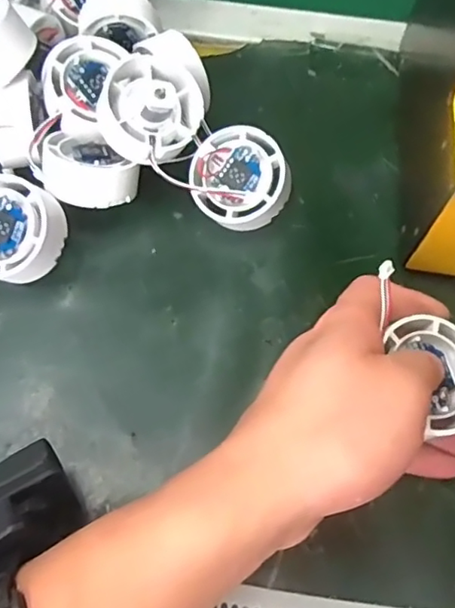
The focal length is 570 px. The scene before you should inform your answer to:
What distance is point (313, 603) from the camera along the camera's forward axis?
246 mm

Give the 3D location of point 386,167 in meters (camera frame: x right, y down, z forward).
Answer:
(0.101, -0.087, 0.367)

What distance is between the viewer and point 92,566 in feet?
0.60

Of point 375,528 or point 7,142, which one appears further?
point 7,142

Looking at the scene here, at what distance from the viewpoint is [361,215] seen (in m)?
0.35

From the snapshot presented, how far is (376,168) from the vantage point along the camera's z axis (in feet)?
1.21

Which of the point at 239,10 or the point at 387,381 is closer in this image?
the point at 387,381

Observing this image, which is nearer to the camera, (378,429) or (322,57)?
(378,429)

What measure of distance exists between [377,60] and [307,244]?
0.540 feet

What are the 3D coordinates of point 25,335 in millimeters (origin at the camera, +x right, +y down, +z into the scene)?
(-107, 17, 303)

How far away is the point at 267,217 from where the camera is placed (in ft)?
1.09

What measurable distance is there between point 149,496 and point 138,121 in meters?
0.20

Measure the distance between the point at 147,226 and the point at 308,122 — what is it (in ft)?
0.45

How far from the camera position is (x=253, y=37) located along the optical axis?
1.368ft

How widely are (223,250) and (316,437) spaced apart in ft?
0.52

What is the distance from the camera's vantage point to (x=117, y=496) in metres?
0.27

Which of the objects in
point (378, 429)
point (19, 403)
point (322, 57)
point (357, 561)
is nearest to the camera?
point (378, 429)

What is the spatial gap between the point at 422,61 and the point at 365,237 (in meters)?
0.14

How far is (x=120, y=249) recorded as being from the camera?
0.33 metres

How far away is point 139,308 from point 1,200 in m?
0.09

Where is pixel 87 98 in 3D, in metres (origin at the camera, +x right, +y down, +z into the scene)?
(-0.079, -0.115, 0.317)

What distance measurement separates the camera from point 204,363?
0.29m

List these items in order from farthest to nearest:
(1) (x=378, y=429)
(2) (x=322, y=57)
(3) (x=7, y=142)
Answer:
(2) (x=322, y=57), (3) (x=7, y=142), (1) (x=378, y=429)
